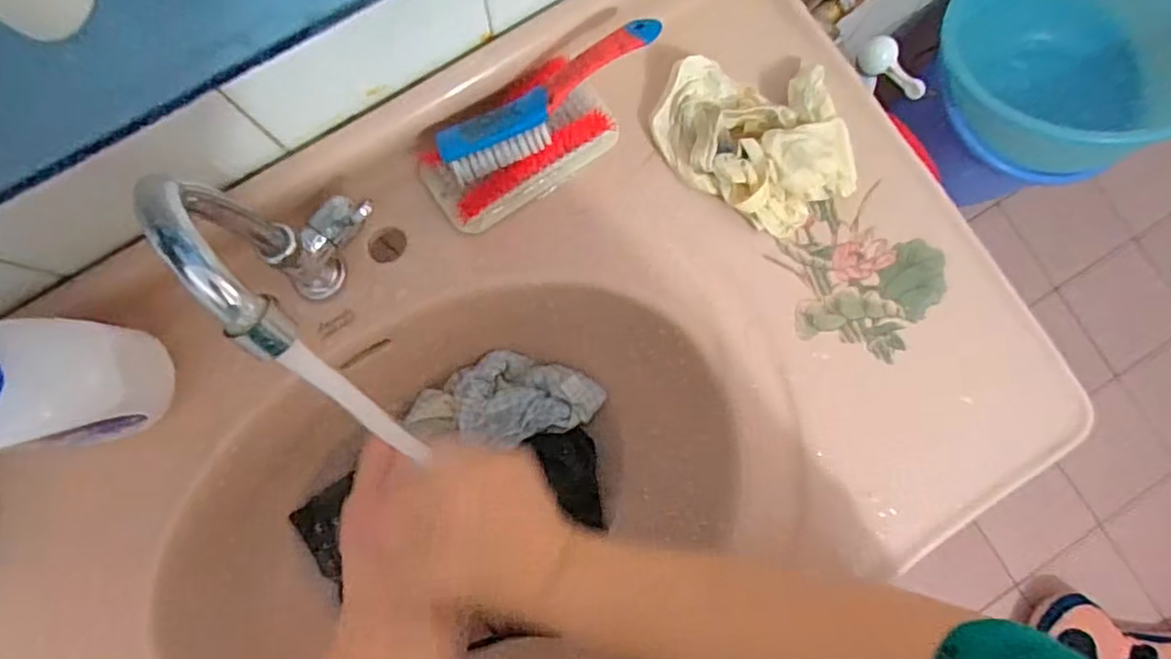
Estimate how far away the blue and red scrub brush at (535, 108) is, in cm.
40.6
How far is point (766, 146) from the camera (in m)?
0.420
